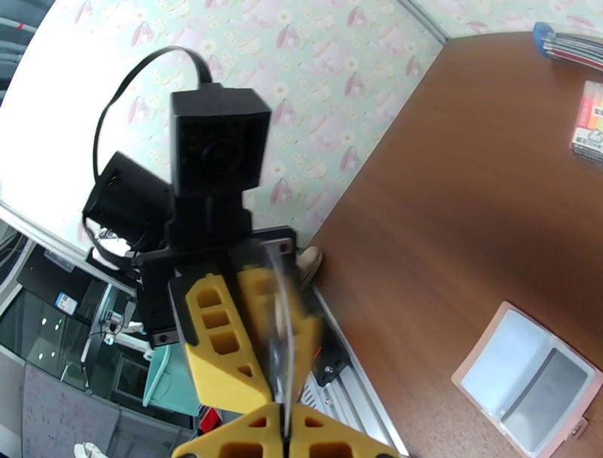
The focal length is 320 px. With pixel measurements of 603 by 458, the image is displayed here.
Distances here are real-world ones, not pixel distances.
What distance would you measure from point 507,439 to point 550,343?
3.93 inches

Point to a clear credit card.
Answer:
(281, 331)

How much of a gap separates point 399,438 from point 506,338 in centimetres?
16.7

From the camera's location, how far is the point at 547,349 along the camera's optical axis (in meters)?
0.210

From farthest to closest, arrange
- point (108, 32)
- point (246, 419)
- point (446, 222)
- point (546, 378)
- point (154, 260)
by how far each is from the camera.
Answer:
1. point (108, 32)
2. point (446, 222)
3. point (546, 378)
4. point (154, 260)
5. point (246, 419)

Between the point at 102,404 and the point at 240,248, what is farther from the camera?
the point at 102,404

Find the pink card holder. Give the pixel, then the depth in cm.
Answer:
(528, 377), 21.5 cm

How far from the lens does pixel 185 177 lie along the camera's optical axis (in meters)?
0.127

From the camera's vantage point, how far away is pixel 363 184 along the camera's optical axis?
64.2cm

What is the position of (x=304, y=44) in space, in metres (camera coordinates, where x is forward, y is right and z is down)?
(0.599, 0.022, -0.460)

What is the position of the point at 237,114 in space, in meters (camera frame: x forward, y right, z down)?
(0.114, -0.023, -0.053)

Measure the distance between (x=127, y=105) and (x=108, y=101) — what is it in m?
0.051

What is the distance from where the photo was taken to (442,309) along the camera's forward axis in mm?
352

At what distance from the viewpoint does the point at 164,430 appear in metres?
1.740

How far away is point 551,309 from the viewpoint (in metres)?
0.227

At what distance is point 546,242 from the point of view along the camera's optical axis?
10.21 inches

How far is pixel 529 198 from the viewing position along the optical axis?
29.8 centimetres

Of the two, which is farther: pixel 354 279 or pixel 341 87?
pixel 341 87

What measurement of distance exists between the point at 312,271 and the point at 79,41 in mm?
760
